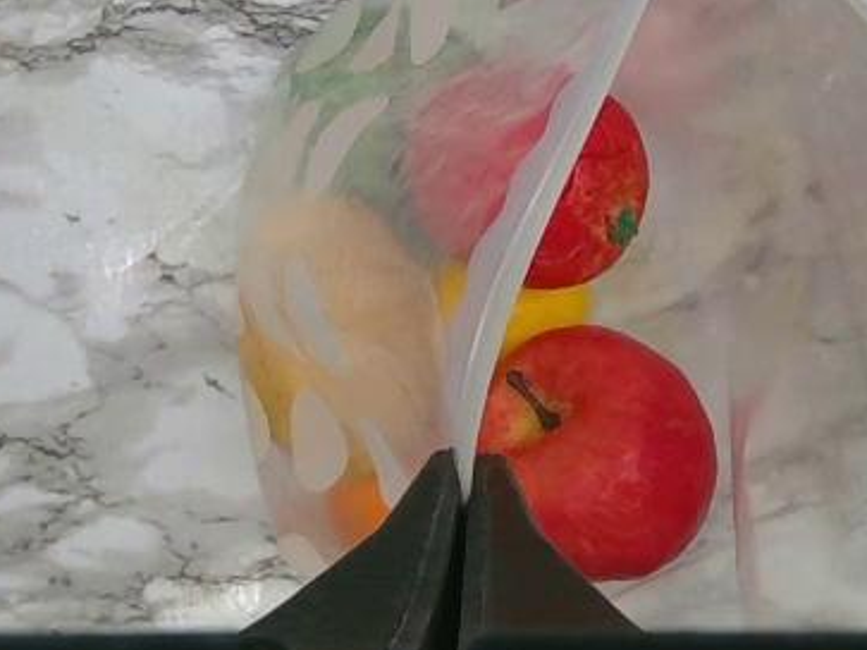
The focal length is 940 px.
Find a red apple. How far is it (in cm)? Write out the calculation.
Location: (598, 424)
Endpoints: (530, 339), (682, 548)
Span in the image = √((682 − 530)² + (548 − 339)²) = 258 px
True span ≈ 7.5 cm
Distance from the camera = focal length × true span / span in the image = 940 × 7.5 / 258 = 27.3 cm
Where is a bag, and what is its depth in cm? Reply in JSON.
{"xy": [858, 342], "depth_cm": 39.1}
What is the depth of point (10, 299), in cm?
35.7
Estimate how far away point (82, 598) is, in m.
0.366
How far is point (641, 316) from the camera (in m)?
0.381
